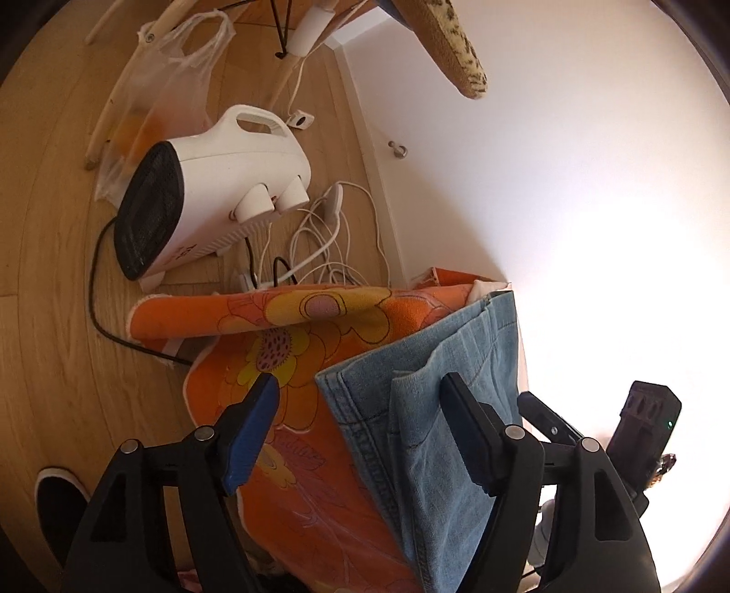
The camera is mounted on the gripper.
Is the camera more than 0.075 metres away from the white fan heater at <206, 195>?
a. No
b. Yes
b

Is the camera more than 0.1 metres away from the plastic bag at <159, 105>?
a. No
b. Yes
b

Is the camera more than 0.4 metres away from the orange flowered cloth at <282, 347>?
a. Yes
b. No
b

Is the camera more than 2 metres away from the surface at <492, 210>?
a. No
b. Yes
a

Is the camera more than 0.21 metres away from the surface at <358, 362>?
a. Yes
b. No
b

